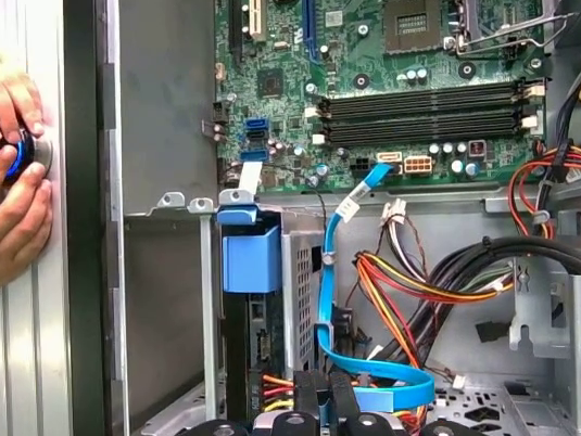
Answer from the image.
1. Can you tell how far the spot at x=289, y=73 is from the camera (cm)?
34.3 cm or so.
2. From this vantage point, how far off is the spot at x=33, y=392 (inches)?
I'd estimate 16.8 in.
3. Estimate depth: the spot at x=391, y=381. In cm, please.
Looks like 21.6 cm.
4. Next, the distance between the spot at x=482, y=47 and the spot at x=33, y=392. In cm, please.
approx 51.0 cm
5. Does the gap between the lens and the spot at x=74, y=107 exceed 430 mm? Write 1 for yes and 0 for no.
0
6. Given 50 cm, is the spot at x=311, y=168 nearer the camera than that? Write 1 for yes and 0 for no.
1
